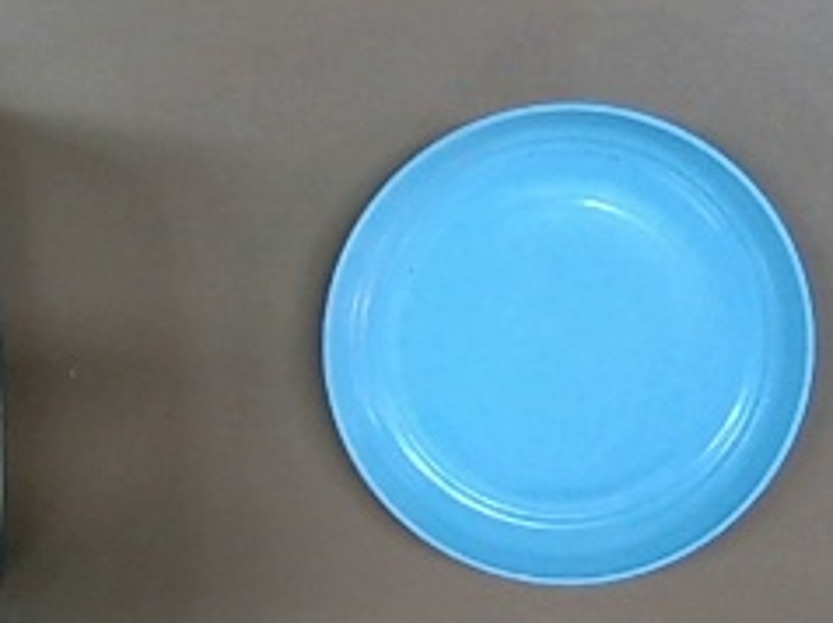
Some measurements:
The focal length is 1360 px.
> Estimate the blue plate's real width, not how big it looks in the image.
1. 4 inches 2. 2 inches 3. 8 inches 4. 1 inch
3
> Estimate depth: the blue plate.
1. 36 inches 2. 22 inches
2
